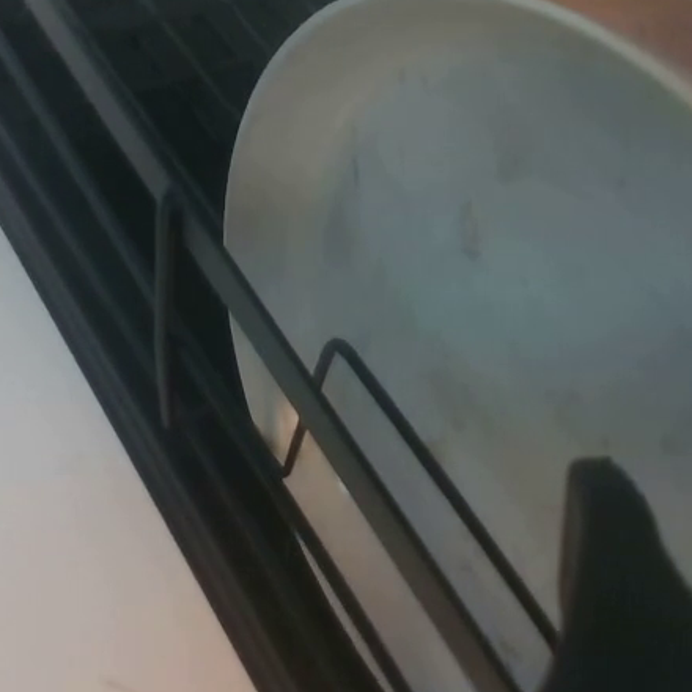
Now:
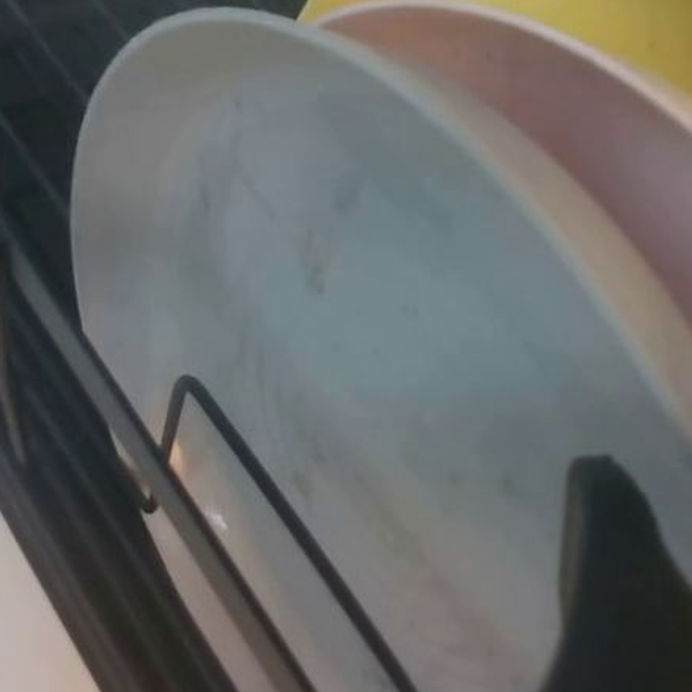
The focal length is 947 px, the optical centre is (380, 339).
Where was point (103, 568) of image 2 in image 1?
[232, 531]
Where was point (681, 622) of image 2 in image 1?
on the gripper
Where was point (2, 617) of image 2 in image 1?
[137, 574]
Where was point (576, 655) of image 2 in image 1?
on the gripper
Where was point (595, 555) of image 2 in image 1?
on the gripper
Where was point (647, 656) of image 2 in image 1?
on the gripper
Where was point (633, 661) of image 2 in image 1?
on the gripper
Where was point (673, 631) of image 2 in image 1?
on the gripper
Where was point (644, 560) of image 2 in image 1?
on the gripper
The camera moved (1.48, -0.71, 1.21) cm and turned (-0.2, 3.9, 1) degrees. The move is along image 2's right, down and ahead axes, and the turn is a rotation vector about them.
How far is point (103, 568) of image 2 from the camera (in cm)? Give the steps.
In image 1: (232, 531)
Lens distortion: small
Without the rotation = (232, 531) rotated by (0.2, -3.9, -1) degrees = (169, 533)
Parallax in x = 169 - 103 = 66 px
Pixels from centre = 169 - 380 = -211 px
Depth = (focal length * move right - pixels from centre * move ahead) / parallax = (947 * 1.48 - (-211) * 1.21) / 66 = (1401.56 - (-255.31)) / 66 = 1656.87 / 66 = 25.1 cm
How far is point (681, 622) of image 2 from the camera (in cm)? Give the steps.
In image 1: it moves with the camera, so can't triangulate
Depth by eye ~ 7.6 cm
